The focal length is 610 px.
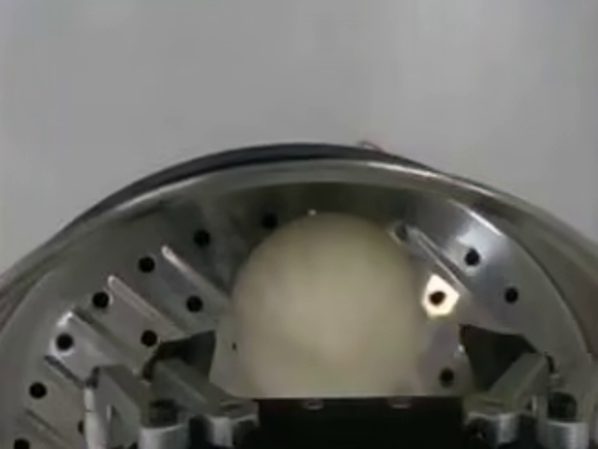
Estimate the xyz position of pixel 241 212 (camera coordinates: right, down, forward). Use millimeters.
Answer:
(-23, -5, 244)

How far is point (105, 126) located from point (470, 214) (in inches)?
9.52

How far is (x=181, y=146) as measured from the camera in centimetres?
39.1

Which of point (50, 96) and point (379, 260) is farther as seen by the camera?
point (50, 96)

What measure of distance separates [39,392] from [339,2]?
288 mm

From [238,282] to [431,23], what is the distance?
25.0 cm

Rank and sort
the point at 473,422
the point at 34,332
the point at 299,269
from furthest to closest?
the point at 34,332 > the point at 299,269 > the point at 473,422

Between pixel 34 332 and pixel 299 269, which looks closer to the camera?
pixel 299 269

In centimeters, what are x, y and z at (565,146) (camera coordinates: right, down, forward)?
(18.5, -5.4, 41.2)

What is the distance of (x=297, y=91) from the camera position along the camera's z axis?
1.296ft

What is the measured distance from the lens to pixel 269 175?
17.7 centimetres

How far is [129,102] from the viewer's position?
384 mm

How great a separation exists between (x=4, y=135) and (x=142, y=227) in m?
0.192

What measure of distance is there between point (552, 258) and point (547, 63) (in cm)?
21.6

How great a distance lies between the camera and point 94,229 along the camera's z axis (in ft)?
0.557

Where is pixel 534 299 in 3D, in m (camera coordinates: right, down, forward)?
(0.102, 0.032, 0.260)

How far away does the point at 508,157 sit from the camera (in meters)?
0.408

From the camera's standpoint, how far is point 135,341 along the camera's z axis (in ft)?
0.819

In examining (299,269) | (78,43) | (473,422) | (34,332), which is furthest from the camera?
(78,43)

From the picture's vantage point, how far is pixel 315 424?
0.158 metres

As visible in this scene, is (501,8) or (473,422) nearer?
(473,422)

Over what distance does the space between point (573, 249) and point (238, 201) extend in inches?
4.89

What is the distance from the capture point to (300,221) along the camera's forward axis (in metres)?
0.241
